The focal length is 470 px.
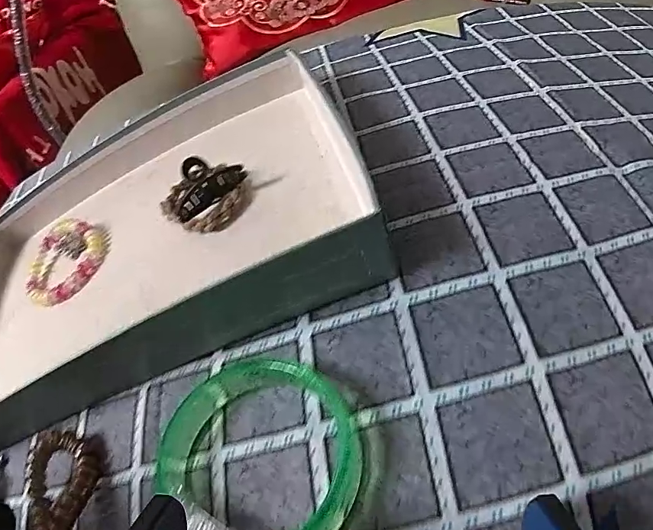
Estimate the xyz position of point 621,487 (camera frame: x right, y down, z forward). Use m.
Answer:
(0.089, 0.062, 0.109)

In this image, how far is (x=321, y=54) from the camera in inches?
14.92

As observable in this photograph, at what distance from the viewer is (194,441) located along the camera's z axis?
16.7 centimetres

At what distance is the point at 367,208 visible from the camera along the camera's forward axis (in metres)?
0.218

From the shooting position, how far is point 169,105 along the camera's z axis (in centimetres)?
32.0

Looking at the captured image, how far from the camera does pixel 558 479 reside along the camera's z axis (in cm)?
11.8

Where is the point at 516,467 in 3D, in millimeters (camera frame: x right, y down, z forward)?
(58, 60, 125)

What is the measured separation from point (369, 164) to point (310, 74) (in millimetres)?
80

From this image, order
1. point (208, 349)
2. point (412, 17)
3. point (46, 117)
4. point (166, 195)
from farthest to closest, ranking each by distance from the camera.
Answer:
point (46, 117), point (412, 17), point (166, 195), point (208, 349)

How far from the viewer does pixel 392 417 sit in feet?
0.492

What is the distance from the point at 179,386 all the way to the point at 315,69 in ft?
0.902

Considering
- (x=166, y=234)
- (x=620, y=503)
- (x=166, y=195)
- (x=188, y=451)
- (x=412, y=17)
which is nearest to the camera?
(x=620, y=503)

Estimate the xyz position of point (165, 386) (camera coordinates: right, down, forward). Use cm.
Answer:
(-7.1, 5.0, 19.1)

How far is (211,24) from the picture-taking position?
0.743 meters

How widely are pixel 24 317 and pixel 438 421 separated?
273 mm

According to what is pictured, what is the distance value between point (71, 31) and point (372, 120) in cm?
122.0

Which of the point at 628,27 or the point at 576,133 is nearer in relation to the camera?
the point at 576,133

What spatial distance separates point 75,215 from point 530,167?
318 millimetres

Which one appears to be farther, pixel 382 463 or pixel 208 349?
pixel 208 349

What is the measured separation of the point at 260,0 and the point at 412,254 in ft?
2.329

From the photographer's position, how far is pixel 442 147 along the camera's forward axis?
23.9 centimetres

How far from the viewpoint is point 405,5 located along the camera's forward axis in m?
0.666

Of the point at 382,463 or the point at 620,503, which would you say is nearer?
the point at 620,503
